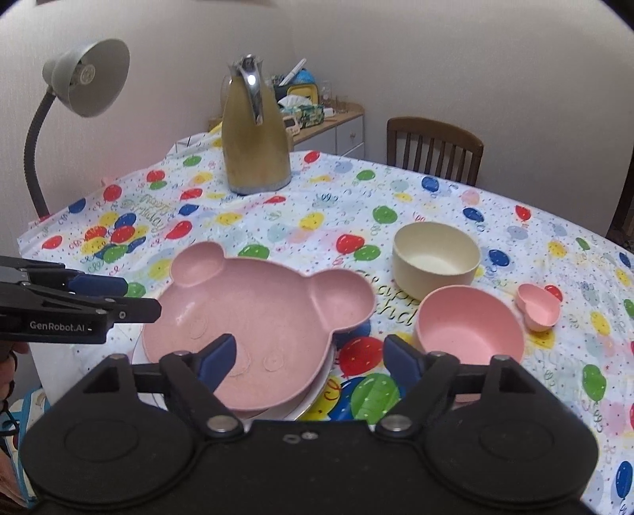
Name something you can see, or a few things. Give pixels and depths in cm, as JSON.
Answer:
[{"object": "white plate", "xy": [317, 390], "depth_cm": 22.2}]

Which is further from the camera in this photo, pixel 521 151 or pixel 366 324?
pixel 521 151

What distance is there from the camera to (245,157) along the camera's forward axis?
1.783 ft

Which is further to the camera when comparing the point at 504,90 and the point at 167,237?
the point at 504,90

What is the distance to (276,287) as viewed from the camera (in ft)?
1.000

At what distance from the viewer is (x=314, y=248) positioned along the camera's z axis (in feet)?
1.398

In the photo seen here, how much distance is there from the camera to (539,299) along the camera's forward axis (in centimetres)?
30.5

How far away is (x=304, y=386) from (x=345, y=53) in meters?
1.361

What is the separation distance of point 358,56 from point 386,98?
235mm

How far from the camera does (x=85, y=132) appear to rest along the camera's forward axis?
545 millimetres

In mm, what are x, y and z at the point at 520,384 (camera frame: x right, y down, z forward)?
(64, 35, 68)

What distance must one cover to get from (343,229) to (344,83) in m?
1.064

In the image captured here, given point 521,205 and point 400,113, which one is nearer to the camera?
point 521,205

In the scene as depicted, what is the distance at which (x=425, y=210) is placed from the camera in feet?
1.626

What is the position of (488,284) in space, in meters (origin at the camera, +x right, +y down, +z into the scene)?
(0.238, 0.020, 0.344)

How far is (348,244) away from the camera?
430mm

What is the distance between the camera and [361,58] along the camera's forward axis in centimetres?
104.4

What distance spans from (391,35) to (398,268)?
116.3cm
